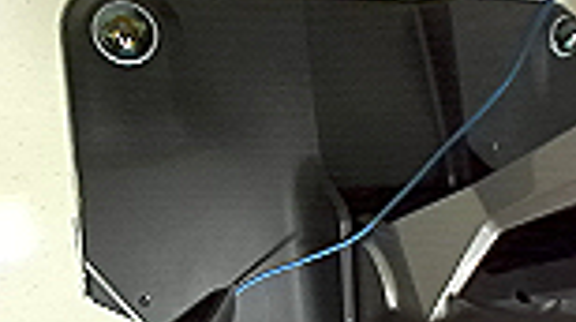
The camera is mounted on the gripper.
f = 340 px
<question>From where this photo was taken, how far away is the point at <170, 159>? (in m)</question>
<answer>0.307 m</answer>
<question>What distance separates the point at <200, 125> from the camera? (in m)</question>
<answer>0.316 m</answer>
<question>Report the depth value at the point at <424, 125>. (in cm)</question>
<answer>43.7 cm</answer>
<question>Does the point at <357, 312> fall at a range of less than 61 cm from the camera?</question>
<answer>yep</answer>
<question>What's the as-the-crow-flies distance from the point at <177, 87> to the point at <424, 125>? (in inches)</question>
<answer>12.0 in</answer>
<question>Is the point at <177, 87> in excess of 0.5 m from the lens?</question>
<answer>nope</answer>
